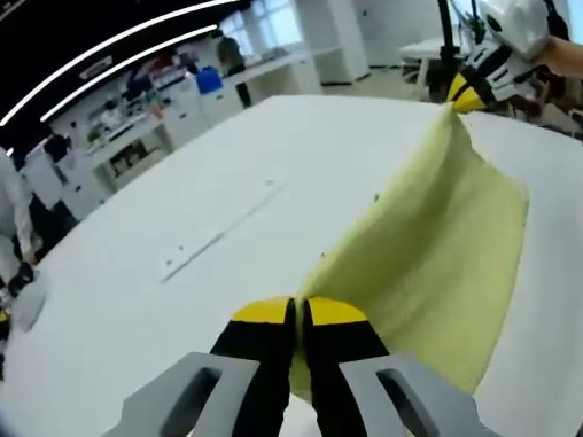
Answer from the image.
**Looking at this photo, is point (191, 314) or point (226, 44) farther from where the picture was taken?
A) point (191, 314)
B) point (226, 44)**
B)

**Is point (255, 258) farther from the camera than point (185, 47)?
A) No
B) Yes**
A)

**Say the depth of point (469, 133).
A) 0.3 m
B) 0.4 m
C) 0.6 m**
B)

**point (157, 76) further from lens than point (92, 186)
A) No
B) Yes**
B)

